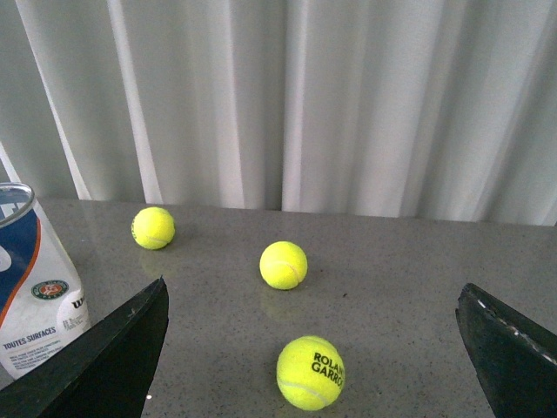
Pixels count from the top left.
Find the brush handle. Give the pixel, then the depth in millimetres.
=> can't see any brush handle
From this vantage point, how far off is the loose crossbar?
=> not found
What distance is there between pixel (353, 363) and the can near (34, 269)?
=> 331 millimetres
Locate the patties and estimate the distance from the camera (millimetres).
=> no patties visible
